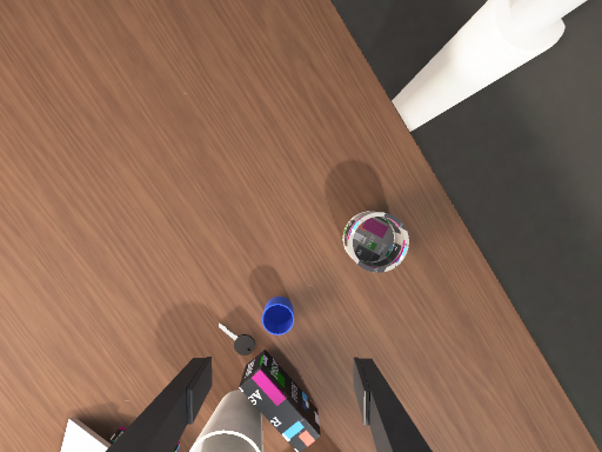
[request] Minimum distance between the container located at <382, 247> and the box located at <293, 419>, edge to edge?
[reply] 16.1 cm
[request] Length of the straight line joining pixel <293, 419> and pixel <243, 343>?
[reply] 10.4 cm
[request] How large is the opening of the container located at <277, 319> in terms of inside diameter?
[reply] 3.5 cm
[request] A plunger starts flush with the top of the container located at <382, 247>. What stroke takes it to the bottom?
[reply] 3.8 cm
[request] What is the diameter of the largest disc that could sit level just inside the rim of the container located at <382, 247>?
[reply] 5.8 cm
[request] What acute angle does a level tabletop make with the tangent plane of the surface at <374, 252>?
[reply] 0°
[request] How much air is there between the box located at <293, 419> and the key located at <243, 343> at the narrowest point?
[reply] 0.8 cm
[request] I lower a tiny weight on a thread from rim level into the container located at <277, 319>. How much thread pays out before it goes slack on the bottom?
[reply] 2.9 cm
